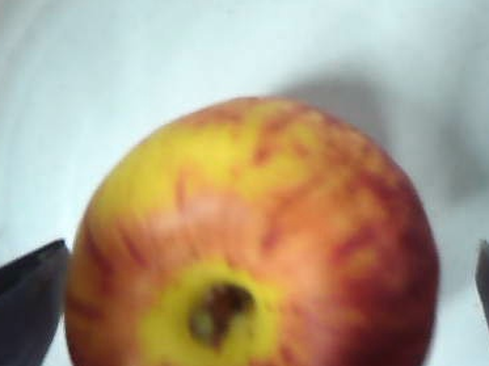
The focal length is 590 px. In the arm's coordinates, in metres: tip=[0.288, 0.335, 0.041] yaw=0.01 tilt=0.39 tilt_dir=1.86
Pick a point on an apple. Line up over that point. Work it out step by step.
Apple: at (252, 333)
Where the gripper would land: (286, 256)
Offset right in the image ≈ -0.001 m
Offset up in the image ≈ -0.005 m
Image right, in the arm's axes = (cos(yaw), sin(yaw)) = (cos(0.01), sin(0.01)) = (1.000, 0.010)
Image up, in the arm's axes = (-sin(yaw), cos(yaw)) = (-0.010, 1.000)
Move = offset right × image right + offset up × image up = -0.001 × (1.000, 0.010) + (-0.005) × (-0.010, 1.000) = (-0.001, -0.005) m
Goal = tip + move = (0.288, 0.335) + (-0.001, -0.005) = (0.287, 0.330) m
Length of the move = √((-0.001)² + (-0.005)²) = 0.005 m
Lined up to begin with (within 0.02 m)? 0.005 < 0.02, so yes
